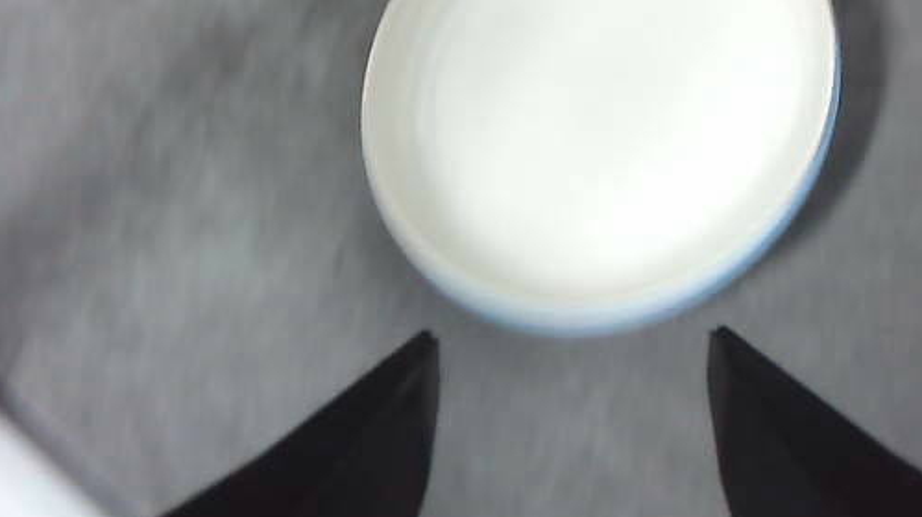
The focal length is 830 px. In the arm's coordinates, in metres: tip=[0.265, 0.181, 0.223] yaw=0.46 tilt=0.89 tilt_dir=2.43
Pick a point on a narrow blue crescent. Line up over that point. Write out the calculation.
Narrow blue crescent: at (817, 163)
Spot straight below the gripper: (817, 465)
Offset right in the image ≈ 0.017 m
Offset up in the image ≈ 0.095 m
Image right, in the arm's axes = (cos(yaw), sin(yaw)) = (cos(0.46), sin(0.46)) = (0.896, 0.444)
Image up, in the arm's axes = (-sin(yaw), cos(yaw)) = (-0.444, 0.896)
Move = offset right · image right + offset up · image up = 0.017 · (0.896, 0.444) + 0.095 · (-0.444, 0.896) = (-0.027, 0.093) m
New position = tip + move = (0.265, 0.181) + (-0.027, 0.093) = (0.238, 0.274) m
Distance to move = √((-0.027)² + 0.093²) = 0.097 m
Lined up before the move (within 0.02 m)? 0.097 ≥ 0.02, so no
